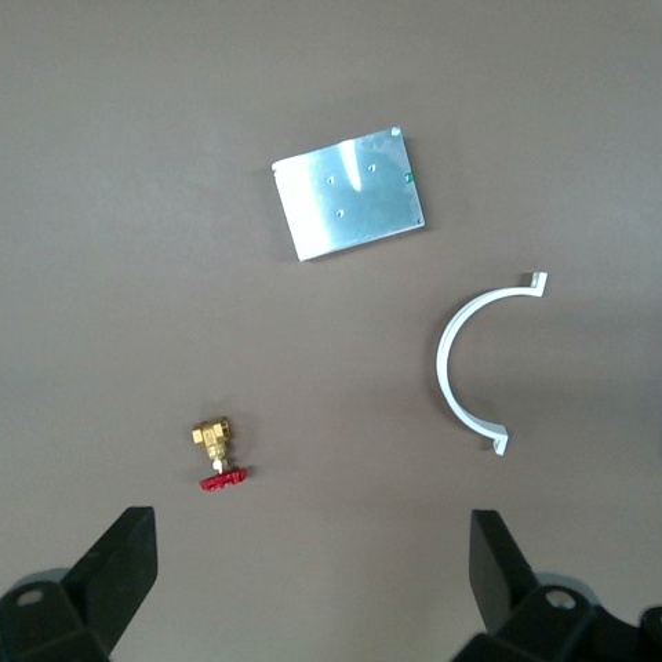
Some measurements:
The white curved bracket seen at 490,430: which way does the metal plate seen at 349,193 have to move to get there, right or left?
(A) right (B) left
(A)
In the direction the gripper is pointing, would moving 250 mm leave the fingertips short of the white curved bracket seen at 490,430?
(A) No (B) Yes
(B)
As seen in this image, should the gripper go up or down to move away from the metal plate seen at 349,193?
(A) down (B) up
(A)
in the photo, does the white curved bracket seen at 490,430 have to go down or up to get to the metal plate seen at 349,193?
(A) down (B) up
(B)
